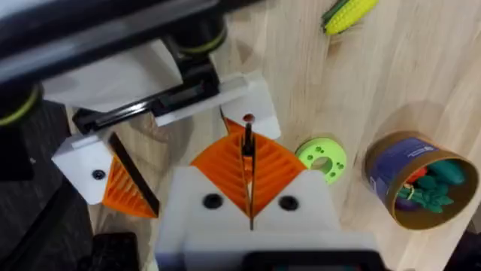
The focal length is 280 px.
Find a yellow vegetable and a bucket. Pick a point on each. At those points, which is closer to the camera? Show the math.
Yellow vegetable: pixel (336, 26), depth ~ 35.4 cm
Bucket: pixel (401, 154), depth ~ 41.7 cm
Depths: 35.4 < 41.7
Answer: yellow vegetable
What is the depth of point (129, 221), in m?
0.470
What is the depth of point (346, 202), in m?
0.524
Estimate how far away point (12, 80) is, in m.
0.069
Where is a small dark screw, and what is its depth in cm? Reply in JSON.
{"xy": [288, 202], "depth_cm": 13.8}
